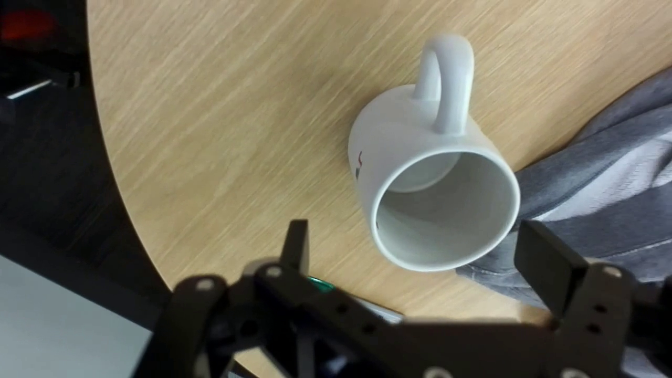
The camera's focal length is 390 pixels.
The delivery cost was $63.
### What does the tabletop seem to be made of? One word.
Wood

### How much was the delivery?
The delivery cost $63.

### Guess how far the mug at (399, 123) is from the lens. Report lengths in meters. A rough figure will do.
0.23

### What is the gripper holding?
Nothing, it's open

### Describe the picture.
A white mug lies on its side on a round, light wooden table beside a crumpled grey cloth, with an open black gripper in the foreground.

### What distance separates pixel (412, 235) from the camera? Report lengths in meters. A rough figure will do.
0.27

